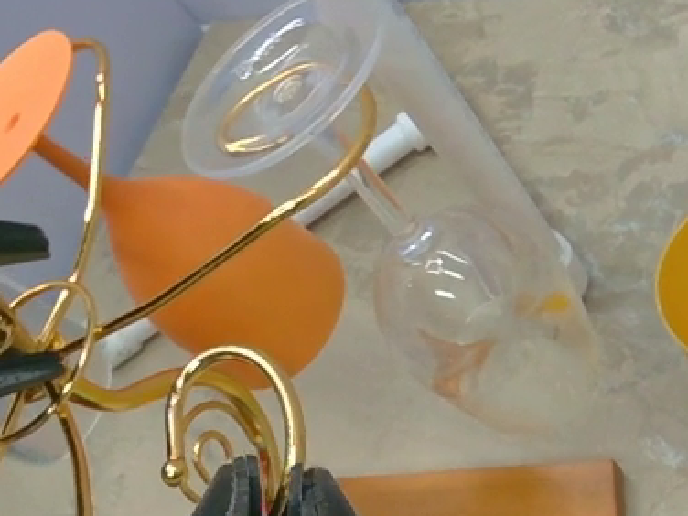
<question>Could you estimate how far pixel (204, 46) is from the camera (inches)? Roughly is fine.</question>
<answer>Roughly 36 inches</answer>
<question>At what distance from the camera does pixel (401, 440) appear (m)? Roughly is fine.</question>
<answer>Roughly 0.53 meters</answer>
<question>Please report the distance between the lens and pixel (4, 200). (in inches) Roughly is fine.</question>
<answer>Roughly 31 inches</answer>
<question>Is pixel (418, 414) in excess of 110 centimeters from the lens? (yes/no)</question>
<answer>No</answer>
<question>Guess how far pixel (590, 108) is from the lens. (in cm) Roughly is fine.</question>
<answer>Roughly 58 centimeters</answer>
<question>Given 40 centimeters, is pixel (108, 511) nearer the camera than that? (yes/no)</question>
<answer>No</answer>
